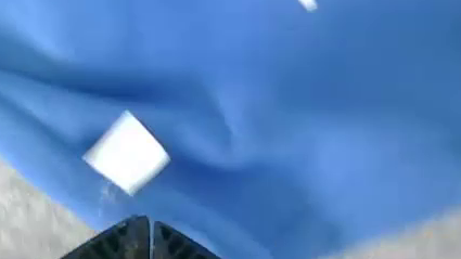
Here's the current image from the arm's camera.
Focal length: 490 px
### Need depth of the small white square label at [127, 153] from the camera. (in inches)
about 7.2 inches

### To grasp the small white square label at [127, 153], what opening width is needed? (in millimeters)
about 25 millimeters

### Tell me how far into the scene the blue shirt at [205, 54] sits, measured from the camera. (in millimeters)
about 163 millimeters

